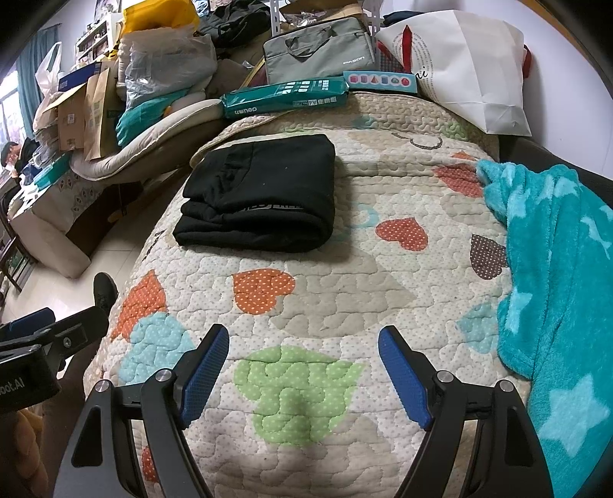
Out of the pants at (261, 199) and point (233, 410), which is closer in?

point (233, 410)

